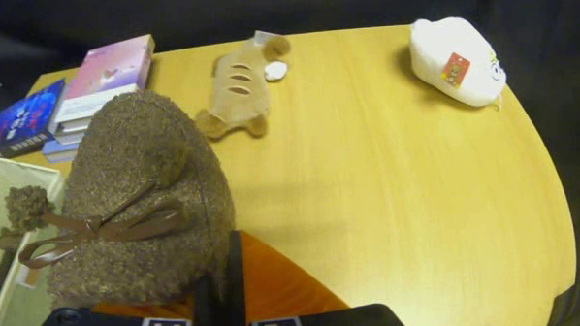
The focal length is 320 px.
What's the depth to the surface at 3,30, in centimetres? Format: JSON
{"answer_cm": 55.4}
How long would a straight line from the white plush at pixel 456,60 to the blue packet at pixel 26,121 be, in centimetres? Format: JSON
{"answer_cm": 82.7}
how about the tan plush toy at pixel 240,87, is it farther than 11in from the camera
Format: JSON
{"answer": true}
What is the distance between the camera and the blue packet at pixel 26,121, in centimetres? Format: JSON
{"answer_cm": 50.6}
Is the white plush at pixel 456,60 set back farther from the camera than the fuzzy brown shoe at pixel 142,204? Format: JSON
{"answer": true}
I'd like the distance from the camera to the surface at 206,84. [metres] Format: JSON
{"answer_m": 0.599}
